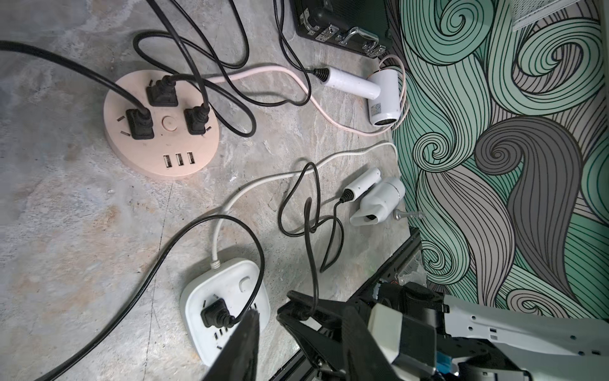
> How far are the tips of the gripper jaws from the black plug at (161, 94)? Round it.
About 23 centimeters.
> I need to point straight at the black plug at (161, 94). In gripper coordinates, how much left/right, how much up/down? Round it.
14 centimeters left; 8 centimeters up.
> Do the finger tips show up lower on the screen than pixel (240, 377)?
No.
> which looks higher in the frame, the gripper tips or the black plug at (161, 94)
The black plug at (161, 94).
